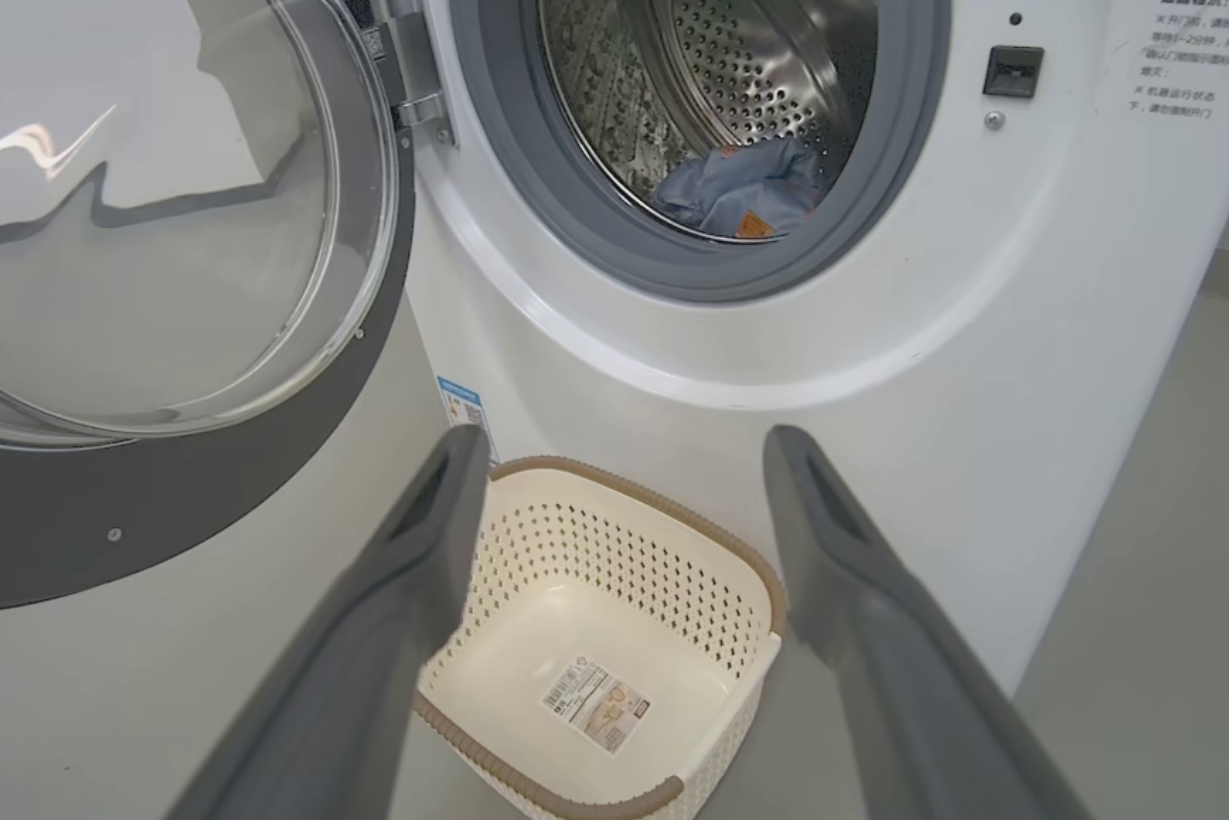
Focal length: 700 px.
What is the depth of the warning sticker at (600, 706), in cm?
53.8
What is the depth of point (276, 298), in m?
0.457
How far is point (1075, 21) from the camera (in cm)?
26.9
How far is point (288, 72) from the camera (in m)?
0.437
